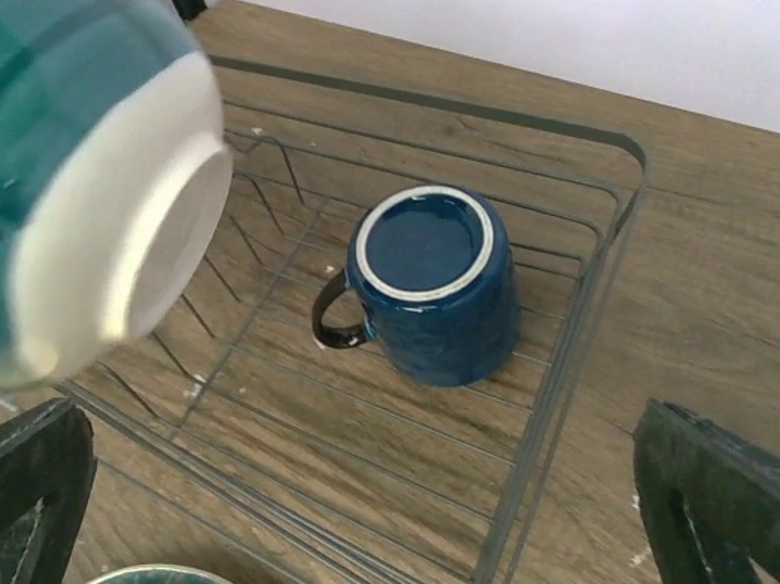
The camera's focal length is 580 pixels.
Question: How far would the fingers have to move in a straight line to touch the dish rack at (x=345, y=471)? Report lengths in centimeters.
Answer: 26.7

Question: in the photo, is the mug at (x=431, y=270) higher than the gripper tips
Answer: yes

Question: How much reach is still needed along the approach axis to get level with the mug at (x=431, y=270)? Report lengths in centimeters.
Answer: 17.7

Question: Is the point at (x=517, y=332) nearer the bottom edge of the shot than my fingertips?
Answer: no

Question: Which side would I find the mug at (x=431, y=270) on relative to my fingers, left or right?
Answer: right

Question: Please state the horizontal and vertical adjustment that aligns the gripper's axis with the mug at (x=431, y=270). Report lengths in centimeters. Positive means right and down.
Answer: [3.4, 6.8]

